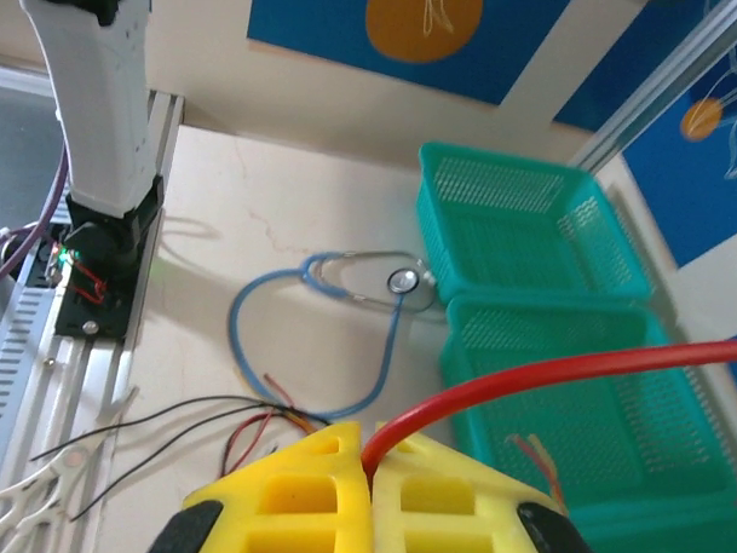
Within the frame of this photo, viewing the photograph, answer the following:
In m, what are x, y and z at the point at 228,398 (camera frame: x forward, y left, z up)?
(0.523, 0.155, -0.135)

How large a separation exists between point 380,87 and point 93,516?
0.664 meters

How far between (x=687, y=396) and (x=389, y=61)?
0.624 meters

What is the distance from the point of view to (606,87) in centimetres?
77.9

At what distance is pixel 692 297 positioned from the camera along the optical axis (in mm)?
701

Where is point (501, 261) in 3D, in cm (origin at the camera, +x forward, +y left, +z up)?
(78.2, -21.8, 2.4)

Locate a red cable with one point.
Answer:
(559,369)

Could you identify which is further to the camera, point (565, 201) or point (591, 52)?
point (565, 201)

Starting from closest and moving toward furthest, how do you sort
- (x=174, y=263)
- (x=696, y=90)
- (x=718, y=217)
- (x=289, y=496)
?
(x=289, y=496) < (x=174, y=263) < (x=718, y=217) < (x=696, y=90)

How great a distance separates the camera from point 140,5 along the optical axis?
1.038 feet

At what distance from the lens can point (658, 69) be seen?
0.753m

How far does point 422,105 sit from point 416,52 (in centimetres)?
9.7

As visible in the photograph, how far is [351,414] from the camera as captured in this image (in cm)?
56.0

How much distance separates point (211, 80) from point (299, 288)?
35.6 cm

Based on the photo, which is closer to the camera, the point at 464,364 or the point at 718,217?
the point at 464,364

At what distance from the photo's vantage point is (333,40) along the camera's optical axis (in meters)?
0.674

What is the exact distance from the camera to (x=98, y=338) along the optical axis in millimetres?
507

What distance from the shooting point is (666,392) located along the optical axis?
0.648 metres
